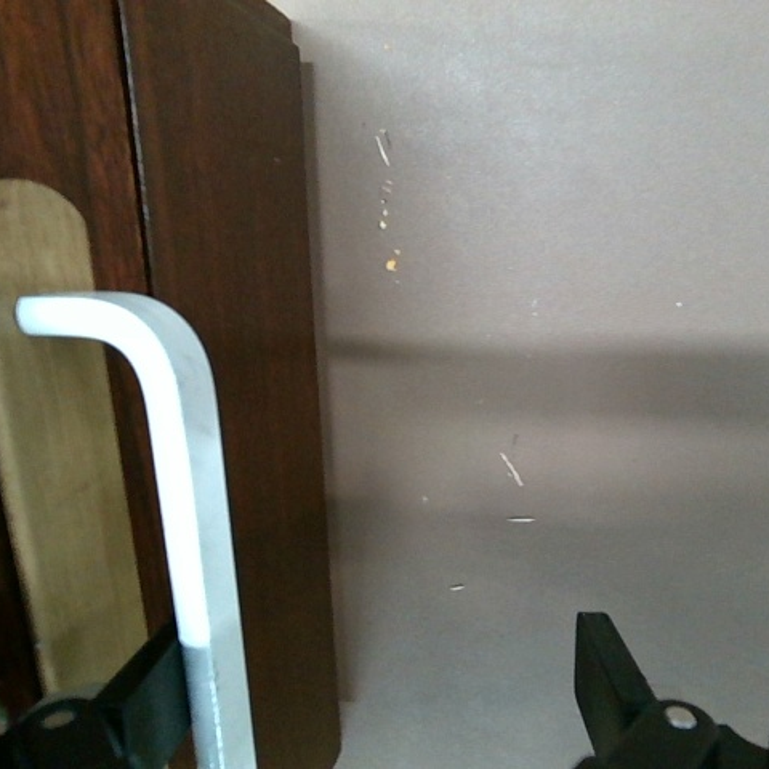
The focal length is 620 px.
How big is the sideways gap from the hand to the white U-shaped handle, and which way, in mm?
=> left by 38 mm
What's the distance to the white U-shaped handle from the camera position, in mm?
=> 111 mm
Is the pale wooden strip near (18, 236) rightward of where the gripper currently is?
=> no
